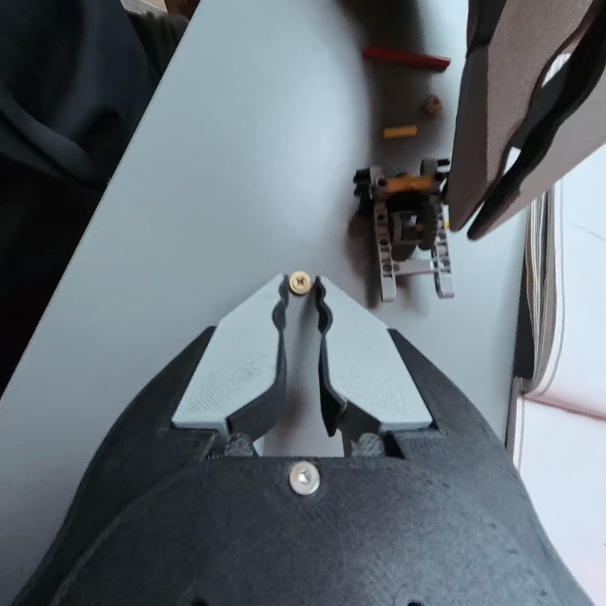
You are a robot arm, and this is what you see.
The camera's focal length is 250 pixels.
[request] Of the surface at column 348, row 406 and the surface at column 37, row 295, which is a longer way from the camera?
[reply] the surface at column 37, row 295
[request] Report the depth value at the surface at column 262, row 454.
[reply] 14.1 centimeters
[request] If you stretched a string from the surface at column 8, row 124 straight to the surface at column 37, row 295, how long would it be?
[reply] 9.8 centimeters
[request] Is it the case that the surface at column 8, row 124 is closer to the camera than the surface at column 94, row 233? (yes/no)
[reply] yes
[request] Need depth of the surface at column 542, row 59 from the camera.
[reply] 8.4 centimeters
[request] Tell me the distance between the camera and the surface at column 533, row 186.
[reply] 10.0 centimeters
